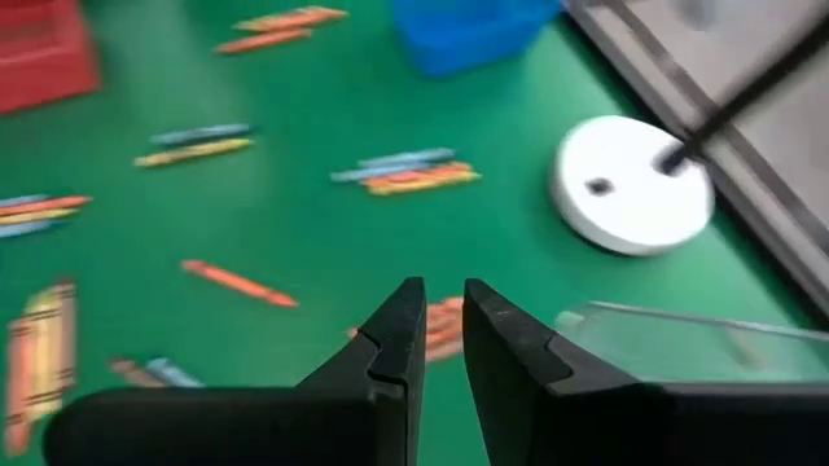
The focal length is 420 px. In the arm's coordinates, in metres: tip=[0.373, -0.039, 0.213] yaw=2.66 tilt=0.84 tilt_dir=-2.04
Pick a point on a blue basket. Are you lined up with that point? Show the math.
Blue basket: pixel (494, 26)
Spot straight below the gripper: (429, 396)
Gap right in the image ~ 0.065 m
Gap up in the image ~ 0.314 m
Image right, in the arm's axes = (cos(yaw), sin(yaw)) = (cos(2.66), sin(2.66)) = (-0.886, 0.463)
Image up, in the arm's axes = (-sin(yaw), cos(yaw)) = (-0.463, -0.886)
Move = gap right * image right + gap up * image up = 0.065 * (-0.886, 0.463) + 0.314 * (-0.463, -0.886) = (-0.203, -0.248) m
New position = tip + move = (0.373, -0.039) + (-0.203, -0.248) = (0.170, -0.287) m
Length of the move = sqrt((-0.203)**2 + (-0.248)**2) = 0.320 m
Lined up (within 0.02 m)? 0.320 >= 0.02, so no
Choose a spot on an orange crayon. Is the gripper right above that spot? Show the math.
Orange crayon: pixel (211, 272)
Spot straight below the gripper: (429, 396)
Gap right in the image ~ -0.172 m
Gap up in the image ~ 0.091 m
Image right, in the arm's axes = (cos(yaw), sin(yaw)) = (cos(2.66), sin(2.66)) = (-0.886, 0.463)
Image up, in the arm's axes = (-sin(yaw), cos(yaw)) = (-0.463, -0.886)
Move = gap right * image right + gap up * image up = -0.172 * (-0.886, 0.463) + 0.091 * (-0.463, -0.886) = (0.110, -0.160) m
New position = tip + move = (0.373, -0.039) + (0.110, -0.160) = (0.483, -0.199) m
Length of the move = sqrt(0.110**2 + (-0.160)**2) = 0.194 m
Lined up (within 0.02 m)? 0.194 >= 0.02, so no
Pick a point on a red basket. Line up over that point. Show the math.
Red basket: pixel (47, 60)
Spot straight below the gripper: (429, 396)
Gap right in the image ~ -0.327 m
Gap up in the image ~ 0.263 m
Image right, in the arm's axes = (cos(yaw), sin(yaw)) = (cos(2.66), sin(2.66)) = (-0.886, 0.463)
Image up, in the arm's axes = (-sin(yaw), cos(yaw)) = (-0.463, -0.886)
Move = gap right * image right + gap up * image up = -0.327 * (-0.886, 0.463) + 0.263 * (-0.463, -0.886) = (0.168, -0.384) m
New position = tip + move = (0.373, -0.039) + (0.168, -0.384) = (0.541, -0.423) m
Length of the move = sqrt(0.168**2 + (-0.384)**2) = 0.419 m
Lined up already (within 0.02 m)? 0.419 >= 0.02, so no
